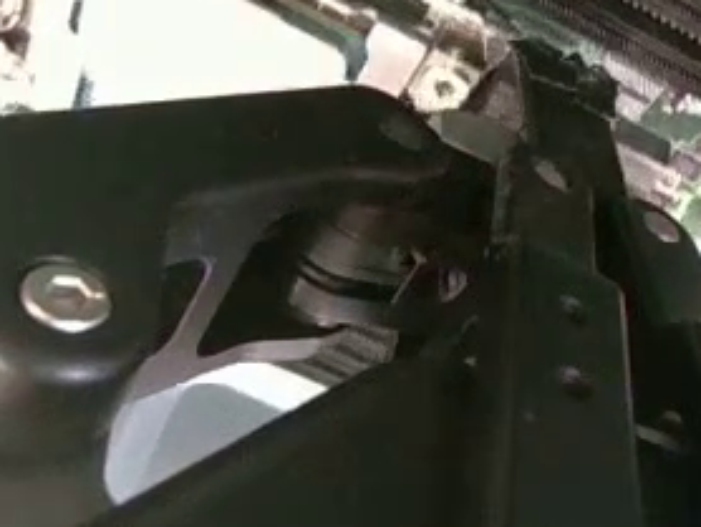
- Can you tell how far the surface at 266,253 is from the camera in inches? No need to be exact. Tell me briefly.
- The depth at the surface at 266,253 is 4 in.
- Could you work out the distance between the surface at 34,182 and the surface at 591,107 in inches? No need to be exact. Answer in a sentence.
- Going straight from the surface at 34,182 to the surface at 591,107 covers 3 in.
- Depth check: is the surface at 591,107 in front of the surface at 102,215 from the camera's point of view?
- No.
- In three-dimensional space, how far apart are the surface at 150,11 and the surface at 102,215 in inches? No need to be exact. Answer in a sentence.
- The distance of the surface at 150,11 from the surface at 102,215 is about 4 in.
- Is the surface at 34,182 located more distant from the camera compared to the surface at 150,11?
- No.
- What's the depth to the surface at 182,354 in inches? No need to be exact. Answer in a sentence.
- The camera sees the surface at 182,354 at a depth of 4 in.
